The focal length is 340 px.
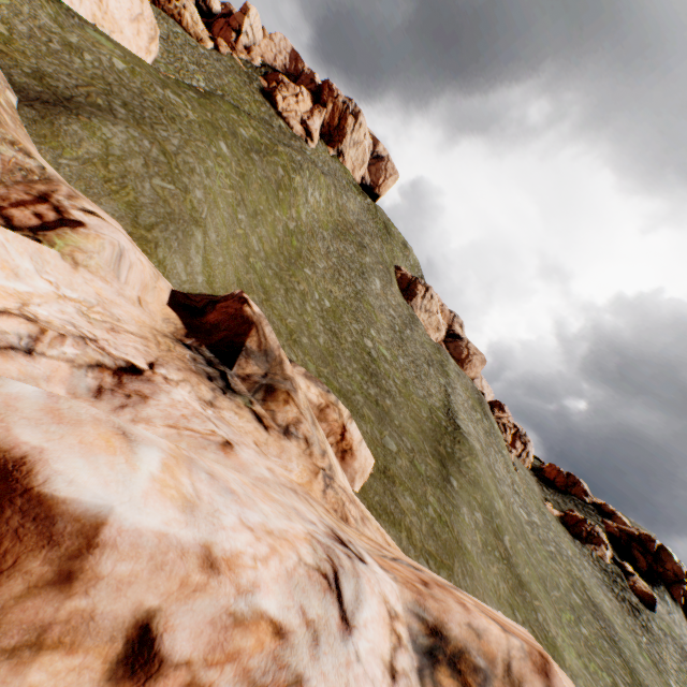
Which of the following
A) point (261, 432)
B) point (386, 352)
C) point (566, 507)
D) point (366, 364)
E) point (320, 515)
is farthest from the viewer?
point (566, 507)

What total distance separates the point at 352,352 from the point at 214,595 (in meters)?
27.3

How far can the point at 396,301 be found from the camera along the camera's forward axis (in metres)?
54.4

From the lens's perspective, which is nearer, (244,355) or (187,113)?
(244,355)

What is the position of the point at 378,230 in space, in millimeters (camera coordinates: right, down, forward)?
(7293, -23676, 71812)

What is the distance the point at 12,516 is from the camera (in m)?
1.91

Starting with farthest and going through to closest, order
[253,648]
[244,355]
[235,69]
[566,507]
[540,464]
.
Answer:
[540,464] → [235,69] → [566,507] → [244,355] → [253,648]

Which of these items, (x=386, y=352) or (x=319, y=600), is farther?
(x=386, y=352)

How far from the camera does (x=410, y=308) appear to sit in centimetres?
6006

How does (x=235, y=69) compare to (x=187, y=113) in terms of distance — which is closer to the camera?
(x=187, y=113)

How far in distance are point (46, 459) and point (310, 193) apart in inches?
1708

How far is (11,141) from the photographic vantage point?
10.1 m

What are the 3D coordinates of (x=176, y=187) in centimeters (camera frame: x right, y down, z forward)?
(-811, -759, 1669)

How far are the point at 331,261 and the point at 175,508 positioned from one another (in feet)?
127

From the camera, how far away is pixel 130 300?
10578 mm

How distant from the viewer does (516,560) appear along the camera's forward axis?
24.2 metres

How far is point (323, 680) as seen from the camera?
2.83 m

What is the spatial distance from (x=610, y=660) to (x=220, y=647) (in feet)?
119

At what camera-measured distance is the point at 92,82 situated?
55.1ft

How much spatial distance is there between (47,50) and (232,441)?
21.1m

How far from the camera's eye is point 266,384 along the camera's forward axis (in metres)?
11.7

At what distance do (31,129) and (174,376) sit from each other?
11074mm

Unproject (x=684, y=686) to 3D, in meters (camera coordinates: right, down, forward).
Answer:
(32.03, 32.23, 32.28)
